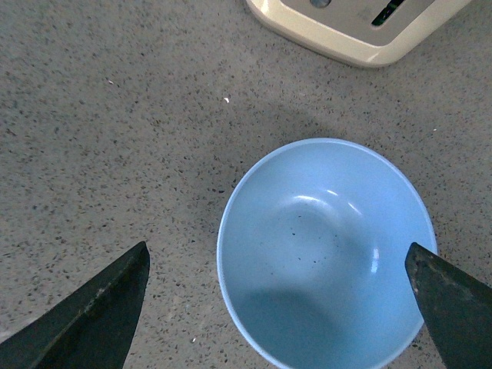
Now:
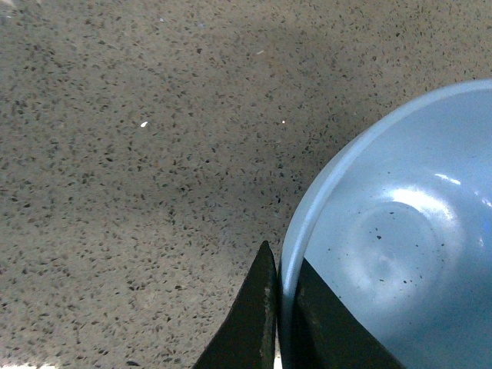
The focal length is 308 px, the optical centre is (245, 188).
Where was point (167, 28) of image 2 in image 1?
[436, 135]
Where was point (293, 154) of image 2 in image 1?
out of view
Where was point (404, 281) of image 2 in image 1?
moved
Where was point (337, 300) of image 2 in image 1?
on the gripper
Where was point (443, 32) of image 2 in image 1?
out of view
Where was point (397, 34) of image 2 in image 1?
out of view
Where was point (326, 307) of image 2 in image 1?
on the gripper
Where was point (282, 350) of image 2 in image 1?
on the gripper
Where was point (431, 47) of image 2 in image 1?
out of view
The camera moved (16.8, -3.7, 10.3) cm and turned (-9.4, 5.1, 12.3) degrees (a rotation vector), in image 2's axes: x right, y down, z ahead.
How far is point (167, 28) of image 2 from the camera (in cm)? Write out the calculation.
In image 1: (436, 135)
Lens distortion: small
Corrected for the turn = (436, 135) rotated by (9.4, -5.1, -12.3) degrees = (388, 48)
Parallax in x = 388 - 167 = 221 px
Pixels from centre = 388 - 245 = 143 px
Depth = (focal length * move right - pixels from centre * move ahead) / parallax = (308 * 16.8 - 143 * 10.3) / 221 = (5174.4 - 1472.9) / 221 = 3701.5 / 221 = 16.7 cm
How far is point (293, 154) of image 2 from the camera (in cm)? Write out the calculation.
In image 1: out of view, so can't triangulate
Depth by eye: about 17.7 cm
